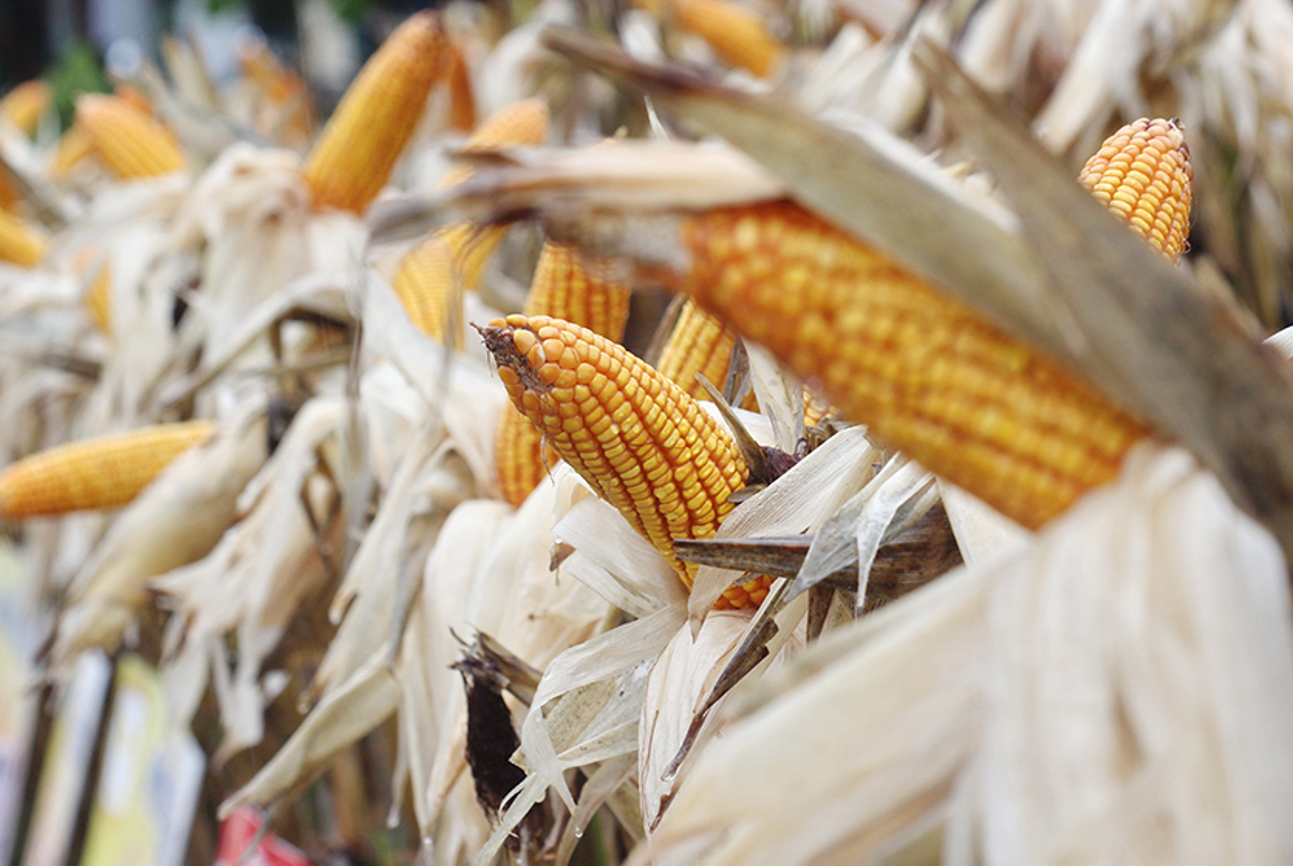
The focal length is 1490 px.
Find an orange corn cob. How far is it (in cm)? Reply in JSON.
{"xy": [910, 351], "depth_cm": 40.8}
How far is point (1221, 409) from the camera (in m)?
0.389
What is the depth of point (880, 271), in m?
0.407
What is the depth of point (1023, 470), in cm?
41.3
